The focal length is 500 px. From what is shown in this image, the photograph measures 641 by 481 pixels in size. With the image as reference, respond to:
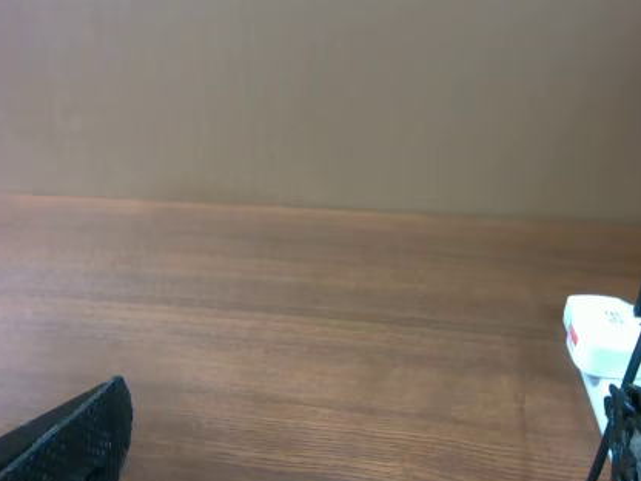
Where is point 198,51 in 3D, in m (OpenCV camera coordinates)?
(-0.142, -0.223, 0.600)

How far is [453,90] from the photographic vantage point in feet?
1.83

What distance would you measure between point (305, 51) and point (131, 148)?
0.27 metres

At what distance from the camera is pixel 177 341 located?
421 mm

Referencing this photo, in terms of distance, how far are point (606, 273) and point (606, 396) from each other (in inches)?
8.95

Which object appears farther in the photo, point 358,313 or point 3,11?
point 3,11

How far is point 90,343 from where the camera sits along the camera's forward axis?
426mm

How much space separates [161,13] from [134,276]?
12.05 inches

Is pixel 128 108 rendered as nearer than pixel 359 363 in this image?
No

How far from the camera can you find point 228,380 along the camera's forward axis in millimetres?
377

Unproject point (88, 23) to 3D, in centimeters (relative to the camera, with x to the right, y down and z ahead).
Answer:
(-27.2, -25.7, 61.2)

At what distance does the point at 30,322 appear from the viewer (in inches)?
18.03

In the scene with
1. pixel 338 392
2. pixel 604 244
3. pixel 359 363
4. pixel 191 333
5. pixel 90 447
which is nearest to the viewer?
pixel 90 447

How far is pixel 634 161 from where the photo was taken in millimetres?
552

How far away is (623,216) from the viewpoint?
1.915 ft

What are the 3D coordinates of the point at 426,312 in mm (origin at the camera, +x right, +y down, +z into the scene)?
(95, 64, 439)

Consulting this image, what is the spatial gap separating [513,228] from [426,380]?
29.2 centimetres

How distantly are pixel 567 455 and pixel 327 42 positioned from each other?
0.47 metres

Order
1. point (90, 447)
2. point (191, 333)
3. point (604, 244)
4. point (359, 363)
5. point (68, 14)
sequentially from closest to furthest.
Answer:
1. point (90, 447)
2. point (359, 363)
3. point (191, 333)
4. point (604, 244)
5. point (68, 14)

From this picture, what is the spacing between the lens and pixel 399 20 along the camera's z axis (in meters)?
0.54

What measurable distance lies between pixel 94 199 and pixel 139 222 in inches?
4.61

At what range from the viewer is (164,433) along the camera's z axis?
33.5 centimetres

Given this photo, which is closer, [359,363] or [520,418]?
[520,418]
